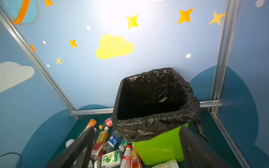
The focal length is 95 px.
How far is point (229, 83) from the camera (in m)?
0.493
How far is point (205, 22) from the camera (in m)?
0.438
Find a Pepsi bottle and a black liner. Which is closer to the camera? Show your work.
Pepsi bottle: pixel (113, 140), depth ≈ 61.3 cm
Black liner: pixel (153, 127), depth ≈ 29.6 cm
Comparison: 29.6 < 61.3
Answer: black liner
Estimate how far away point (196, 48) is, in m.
0.500
